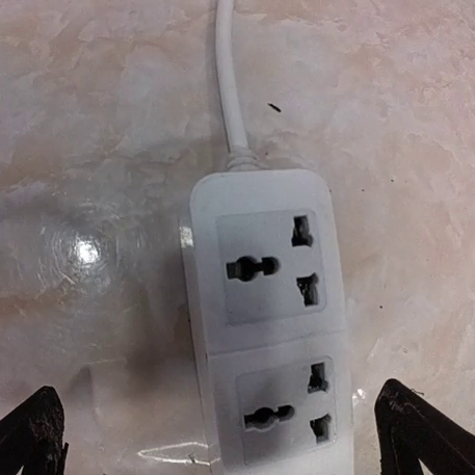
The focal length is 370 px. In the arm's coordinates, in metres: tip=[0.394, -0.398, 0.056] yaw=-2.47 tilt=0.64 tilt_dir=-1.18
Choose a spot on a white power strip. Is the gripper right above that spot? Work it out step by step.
White power strip: at (260, 251)
Going straight down, the gripper lands at: (210, 396)
Gap right in the picture ≈ 0.015 m
Gap up in the picture ≈ 0.045 m
Picture right, in the arm's axes = (cos(yaw), sin(yaw)) = (cos(-2.47), sin(-2.47)) = (-0.783, -0.622)
Picture up, in the arm's axes = (-sin(yaw), cos(yaw)) = (0.622, -0.783)
Move = gap right * picture right + gap up * picture up = 0.015 * (-0.783, -0.622) + 0.045 * (0.622, -0.783) = (0.016, -0.045) m
New position = tip + move = (0.394, -0.398) + (0.016, -0.045) = (0.410, -0.443) m
Distance to move = sqrt(0.016^2 + (-0.045)^2) = 0.048 m
Lined up (within 0.02 m)? 0.048 >= 0.02, so no
